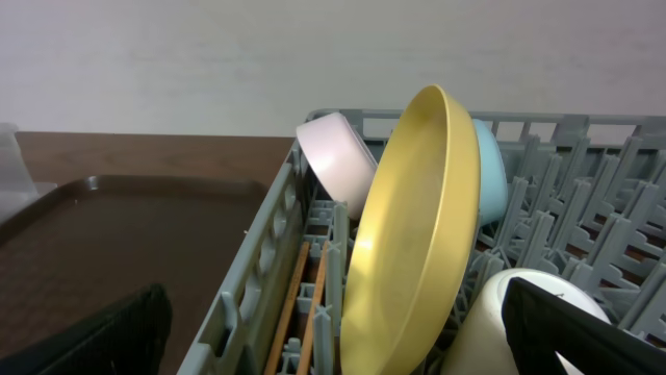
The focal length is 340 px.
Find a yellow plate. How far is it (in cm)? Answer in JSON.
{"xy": [417, 227], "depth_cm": 24.2}
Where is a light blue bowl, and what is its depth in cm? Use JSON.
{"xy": [493, 196], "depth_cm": 29.2}
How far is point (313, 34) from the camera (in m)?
0.532
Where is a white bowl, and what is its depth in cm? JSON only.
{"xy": [343, 165], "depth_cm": 31.2}
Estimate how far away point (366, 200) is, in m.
0.307
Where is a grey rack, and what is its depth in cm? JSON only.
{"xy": [579, 230], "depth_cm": 34.4}
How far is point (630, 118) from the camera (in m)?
0.418
